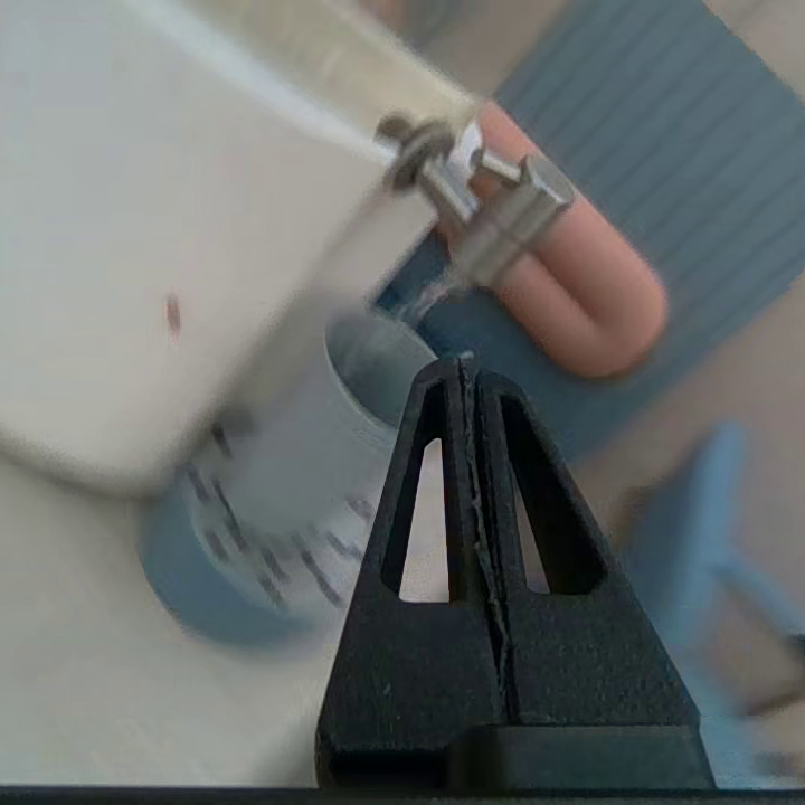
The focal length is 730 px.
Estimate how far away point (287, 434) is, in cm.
34.5
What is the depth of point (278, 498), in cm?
36.1
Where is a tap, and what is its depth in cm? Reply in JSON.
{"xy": [501, 225], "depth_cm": 28.9}
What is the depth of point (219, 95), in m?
0.26
